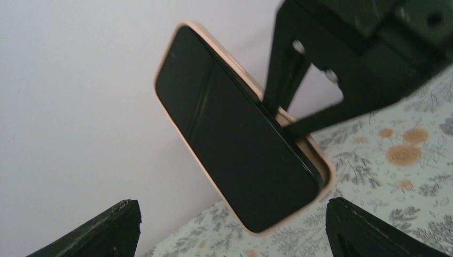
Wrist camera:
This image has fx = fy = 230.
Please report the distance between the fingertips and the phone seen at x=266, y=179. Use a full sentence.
Right now, the phone seen at x=266, y=179 is 0.050 m from the gripper tips.
